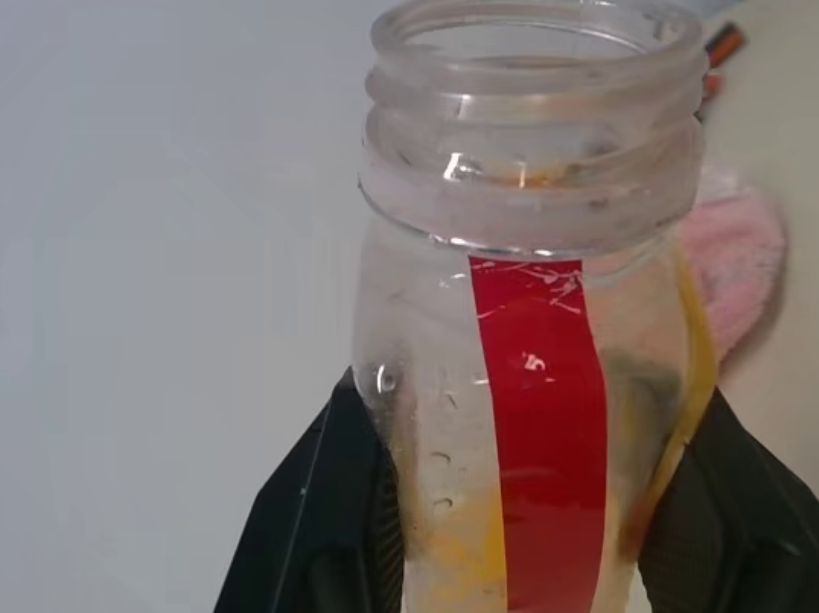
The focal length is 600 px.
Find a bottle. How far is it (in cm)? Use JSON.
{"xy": [535, 365], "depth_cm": 6.3}
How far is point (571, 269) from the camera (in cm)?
7.0
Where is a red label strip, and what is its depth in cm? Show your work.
Position in the image: (530, 304)
Endpoints: (500, 468), (606, 460)
Apparent size = √((606 - 500)² + (468 - 460)²) = 106 px
True size ≈ 1.2 cm
Distance from the camera = focal length × true size / apparent size = 600 × 1.2 / 106 = 6.8 cm
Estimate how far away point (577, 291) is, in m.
0.068
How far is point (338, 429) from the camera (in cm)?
7.3
